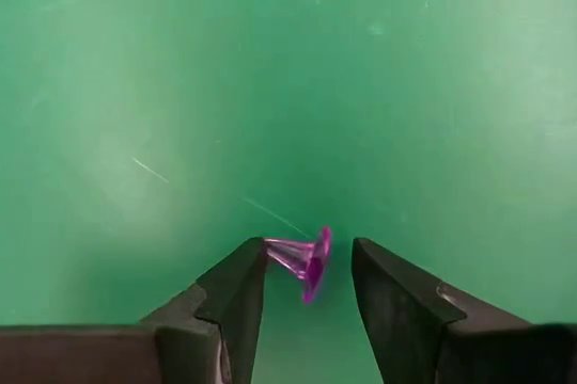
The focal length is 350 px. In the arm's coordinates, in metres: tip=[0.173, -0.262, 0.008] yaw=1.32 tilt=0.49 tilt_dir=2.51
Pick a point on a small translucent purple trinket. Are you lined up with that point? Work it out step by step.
Small translucent purple trinket: pixel (306, 261)
Where the gripper would land: (304, 254)
Offset right in the picture ≈ 0.000 m
Offset up in the picture ≈ -0.002 m
Picture right, in the arm's axes = (cos(yaw), sin(yaw)) = (cos(1.32), sin(1.32)) = (0.248, 0.969)
Picture up, in the arm's axes = (-sin(yaw), cos(yaw)) = (-0.969, 0.248)
Move = offset right · picture right + offset up · picture up = 0.000 · (0.248, 0.969) + (-0.002) · (-0.969, 0.248) = (0.002, 0.000) m
Target = tip + move = (0.173, -0.262) + (0.002, 0.000) = (0.175, -0.262) m
Length of the move = √(0.002² + 0.000²) = 0.002 m
Lined up (within 0.02 m)? 0.002 < 0.02, so yes
